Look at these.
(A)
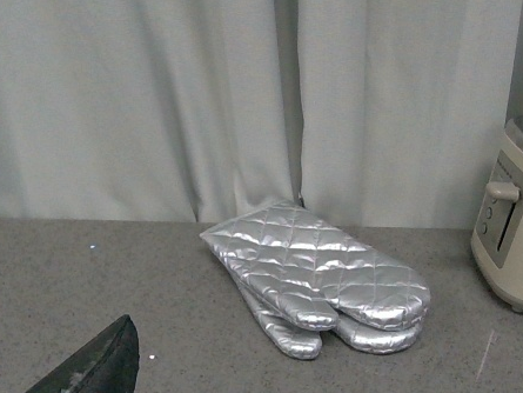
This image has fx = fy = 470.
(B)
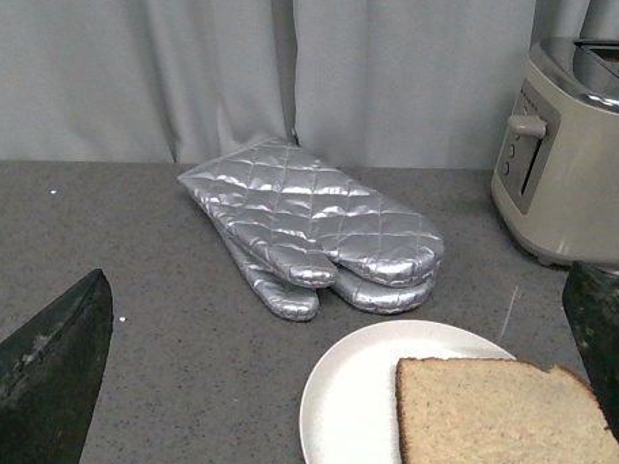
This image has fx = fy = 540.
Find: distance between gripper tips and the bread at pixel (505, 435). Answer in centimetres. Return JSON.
{"answer_cm": 33.4}
